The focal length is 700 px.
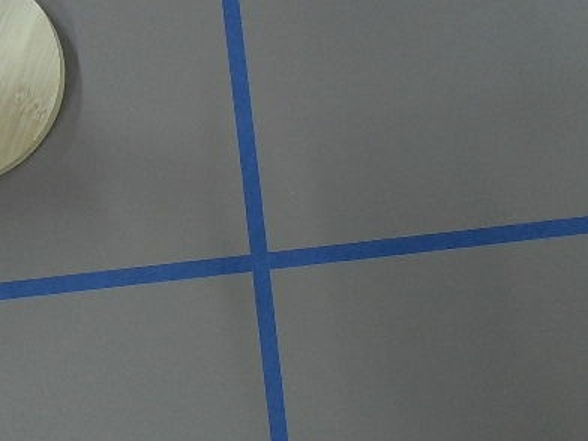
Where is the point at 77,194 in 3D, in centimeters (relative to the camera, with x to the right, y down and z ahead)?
(-12.5, -1.5, 40.3)

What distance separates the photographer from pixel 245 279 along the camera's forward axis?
0.400 meters

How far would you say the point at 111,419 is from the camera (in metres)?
0.392

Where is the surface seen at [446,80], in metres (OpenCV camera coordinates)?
(0.089, -0.082, 0.410)

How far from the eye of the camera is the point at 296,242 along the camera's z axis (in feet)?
1.318

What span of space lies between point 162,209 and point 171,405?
4.43 inches

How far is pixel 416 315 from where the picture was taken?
0.399m

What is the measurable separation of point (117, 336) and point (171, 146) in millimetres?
114

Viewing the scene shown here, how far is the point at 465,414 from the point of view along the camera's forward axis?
394mm

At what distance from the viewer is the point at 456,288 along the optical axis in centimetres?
40.0

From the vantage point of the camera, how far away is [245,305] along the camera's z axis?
39.8cm

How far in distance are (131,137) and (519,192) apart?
22.7 centimetres

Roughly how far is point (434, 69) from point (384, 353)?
16.7 centimetres

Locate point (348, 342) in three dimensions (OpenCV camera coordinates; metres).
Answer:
(0.031, 0.070, 0.397)

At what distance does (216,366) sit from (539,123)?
233mm

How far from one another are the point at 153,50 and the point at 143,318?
156 mm

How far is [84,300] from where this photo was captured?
1.305 feet

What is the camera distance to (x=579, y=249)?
1.321ft
